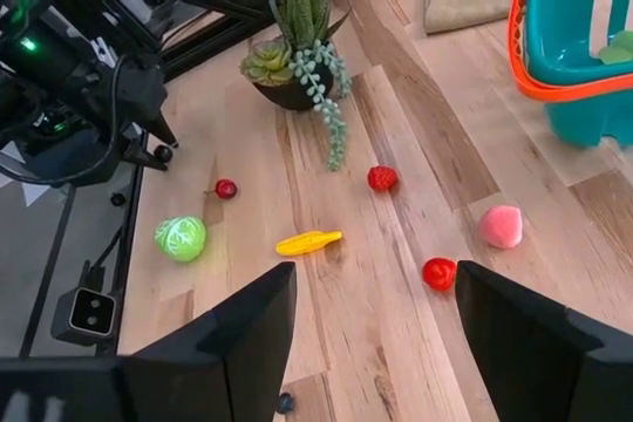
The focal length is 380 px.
Q: how much distance between gripper fingers and the strawberry at (382, 176)
Use inches.
A: 9.6 inches
Q: If the gripper moves 4 inches in the direction it points, is it still short of the red tomato at (440, 269), or not?
A: yes
Q: How far forward, along the gripper's axis, is the small red berry at (226, 189) from the tips of the jaws, in inches?
A: 12.2 inches
Q: Which way is the red tomato at (440, 269) from the gripper, left or right?
A: right
Q: Looking at the image, does the small red berry at (226, 189) sit to the right of the end effector?
A: no
